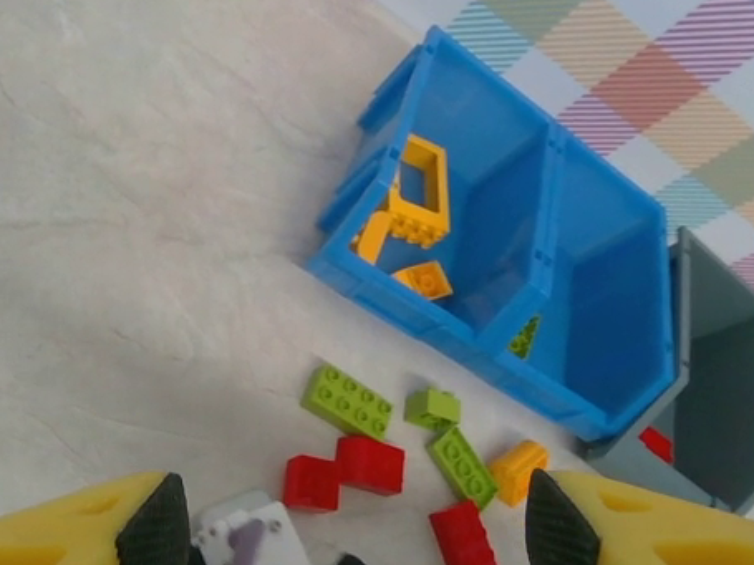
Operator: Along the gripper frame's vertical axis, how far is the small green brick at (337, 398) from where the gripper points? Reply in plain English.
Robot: For the arm to point straight at the small green brick at (337, 398), its up/down shift in gripper coordinates is 22.1 centimetres down.
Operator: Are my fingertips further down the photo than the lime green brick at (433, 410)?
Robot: Yes.
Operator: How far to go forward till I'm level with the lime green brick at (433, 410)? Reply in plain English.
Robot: Along the gripper's pointing direction, the lime green brick at (433, 410) lies ahead of the fingertips by 32.4 centimetres.
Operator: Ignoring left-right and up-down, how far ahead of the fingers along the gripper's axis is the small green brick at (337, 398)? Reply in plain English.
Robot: Only counting the approach direction, the small green brick at (337, 398) is forward of the fingertip plane by 30.6 centimetres.
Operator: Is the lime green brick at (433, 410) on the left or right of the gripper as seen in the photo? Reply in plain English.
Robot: Measured against the claw, the lime green brick at (433, 410) lies right.
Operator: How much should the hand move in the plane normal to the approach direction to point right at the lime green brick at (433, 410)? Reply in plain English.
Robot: To line the gripper up with the lime green brick at (433, 410) in its own frame, it should move 6.2 centimetres right and 24.6 centimetres down.
